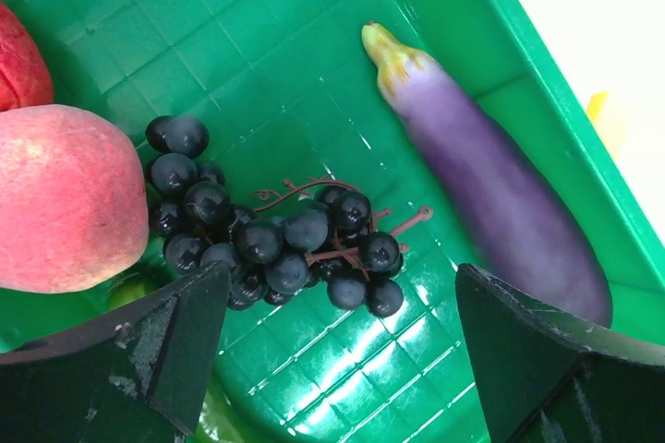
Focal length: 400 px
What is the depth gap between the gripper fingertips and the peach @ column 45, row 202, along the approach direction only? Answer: Counting only the direction the gripper points, the peach @ column 45, row 202 is ahead of the jaw tips by 0.7 cm.
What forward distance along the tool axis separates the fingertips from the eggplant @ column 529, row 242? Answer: The along-axis distance from the fingertips to the eggplant works out to 3.4 cm.
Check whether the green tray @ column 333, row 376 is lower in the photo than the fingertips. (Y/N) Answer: Y.
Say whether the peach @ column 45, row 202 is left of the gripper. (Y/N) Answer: Y
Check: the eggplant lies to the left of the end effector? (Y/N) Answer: N
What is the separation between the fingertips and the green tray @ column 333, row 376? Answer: The gap from the gripper tips to the green tray is around 10.0 cm.
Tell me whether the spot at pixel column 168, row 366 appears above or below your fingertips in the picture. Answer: The spot at pixel column 168, row 366 appears below the fingertips in the picture.
